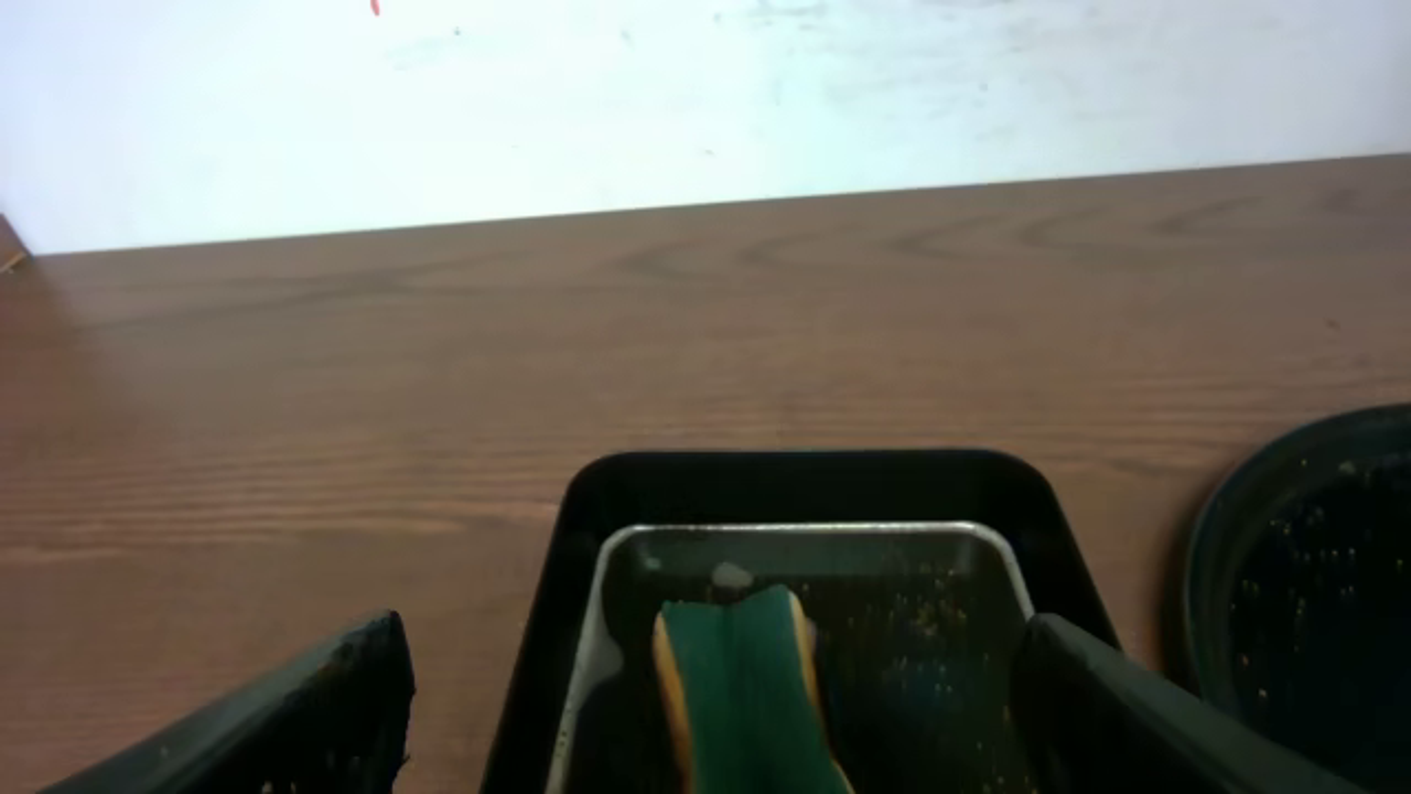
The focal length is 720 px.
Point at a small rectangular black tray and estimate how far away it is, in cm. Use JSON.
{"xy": [640, 488], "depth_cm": 30.2}
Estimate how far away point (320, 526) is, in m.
0.332
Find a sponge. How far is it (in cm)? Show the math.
Location: (733, 651)
Opposite edges: (669, 718), (817, 684)
Size in pixels = sqrt((817 - 669)^2 + (718 - 684)^2) = 152 px
Physical size: about 4.8 cm
Distance from the camera = focal length * physical size / size in pixels = 720 * 4.8 / 152 = 22.7 cm
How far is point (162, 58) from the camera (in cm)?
51.7
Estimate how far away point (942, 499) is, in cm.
29.6
